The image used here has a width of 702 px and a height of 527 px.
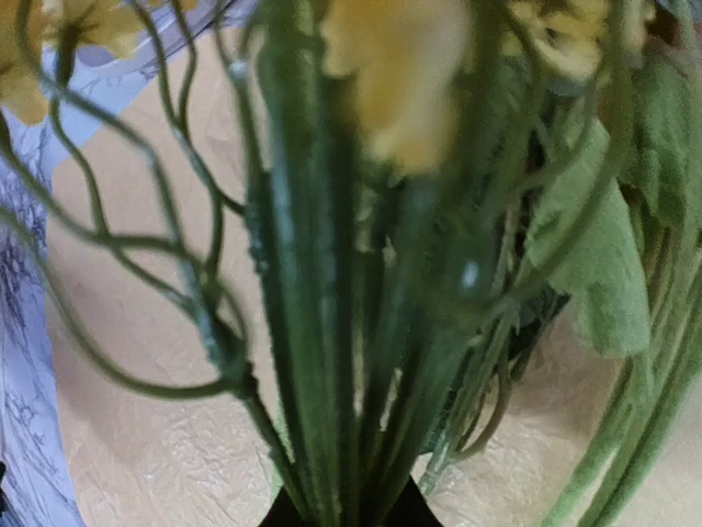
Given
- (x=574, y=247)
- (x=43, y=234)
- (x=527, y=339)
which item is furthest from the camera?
(x=43, y=234)

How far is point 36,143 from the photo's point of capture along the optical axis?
0.872 feet

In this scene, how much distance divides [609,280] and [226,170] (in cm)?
15.0

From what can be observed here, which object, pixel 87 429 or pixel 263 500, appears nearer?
pixel 263 500

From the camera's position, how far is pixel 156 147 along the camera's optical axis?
0.182 m

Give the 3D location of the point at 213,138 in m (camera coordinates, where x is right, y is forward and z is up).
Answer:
(-0.061, 0.167, 0.058)

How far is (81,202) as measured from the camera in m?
0.214

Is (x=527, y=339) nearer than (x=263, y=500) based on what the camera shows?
Yes

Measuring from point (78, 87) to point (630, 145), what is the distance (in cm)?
36.4

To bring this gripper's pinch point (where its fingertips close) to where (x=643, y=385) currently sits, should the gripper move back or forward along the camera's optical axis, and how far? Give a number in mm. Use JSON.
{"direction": "back", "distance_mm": 33}

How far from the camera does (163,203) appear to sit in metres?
0.176

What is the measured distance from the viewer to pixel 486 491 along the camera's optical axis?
0.113 metres

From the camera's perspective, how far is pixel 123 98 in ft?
0.685

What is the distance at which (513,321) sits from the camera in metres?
0.099

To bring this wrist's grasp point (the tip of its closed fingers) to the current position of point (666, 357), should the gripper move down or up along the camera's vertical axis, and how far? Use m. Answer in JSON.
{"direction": "up", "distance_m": 0.022}

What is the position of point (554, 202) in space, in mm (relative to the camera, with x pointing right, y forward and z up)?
(48, 75, 13)

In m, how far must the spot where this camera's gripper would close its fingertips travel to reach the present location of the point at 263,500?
0.085

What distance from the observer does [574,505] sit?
0.099 m

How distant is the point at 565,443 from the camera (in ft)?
0.342

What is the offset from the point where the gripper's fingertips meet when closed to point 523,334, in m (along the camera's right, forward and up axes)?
(0.051, 0.006, 0.031)

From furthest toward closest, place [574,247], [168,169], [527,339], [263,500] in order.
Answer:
1. [168,169]
2. [263,500]
3. [527,339]
4. [574,247]

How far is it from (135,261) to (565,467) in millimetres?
218

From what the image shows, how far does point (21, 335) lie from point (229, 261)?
0.268 m

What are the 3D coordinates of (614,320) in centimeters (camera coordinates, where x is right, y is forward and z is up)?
(5.2, 5.9, -1.1)

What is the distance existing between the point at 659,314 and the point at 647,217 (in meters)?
0.031

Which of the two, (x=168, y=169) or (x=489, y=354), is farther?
(x=168, y=169)

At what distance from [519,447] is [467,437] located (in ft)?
0.076
